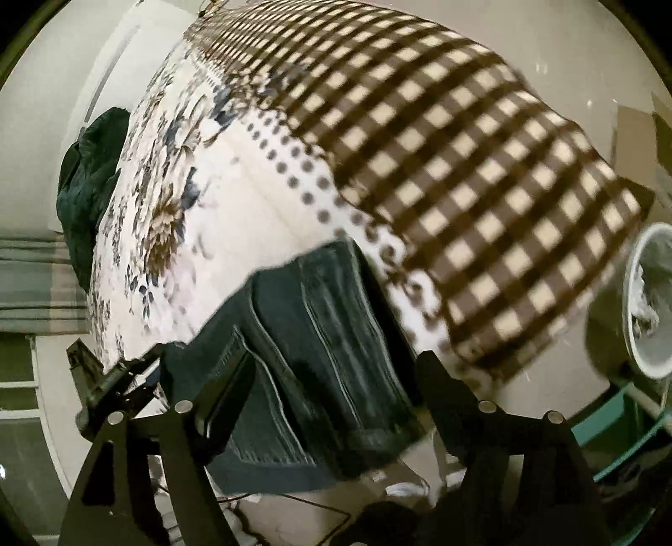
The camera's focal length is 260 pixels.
[request] depth from camera for the spot at pixel (x=326, y=179)
[reply] Maybe 9.5 inches.
[request] Roughly how far is the spot at pixel (x=473, y=148) from the spot at pixel (x=445, y=202) in the actual scene?
[reply] ~2.4 inches
[request] Tell me how far into the scene the spot at pixel (x=442, y=305) sits, measured from the camera.
[reply] Roughly 8.3 inches from the viewpoint.
[request] What's the z-distance of the spot at pixel (x=473, y=148) from the camera?
[reply] Estimated at 7.3 inches.
[request] Give the depth of the spot at pixel (x=536, y=365) relative to the camera.
[reply] It's 6.6 inches away.
[request] Which is nearer in depth, the spot at pixel (x=275, y=219) or the spot at pixel (x=445, y=202)?
[reply] The spot at pixel (x=445, y=202), I think.
[request] Looking at this photo, what's the depth of the spot at pixel (x=427, y=272)?
[reply] The camera is 8.5 inches from the spot at pixel (x=427, y=272).
[request] Using depth, how far is the spot at pixel (x=326, y=179) from the spot at pixel (x=442, y=305)?
[reply] The distance is about 6.3 inches.
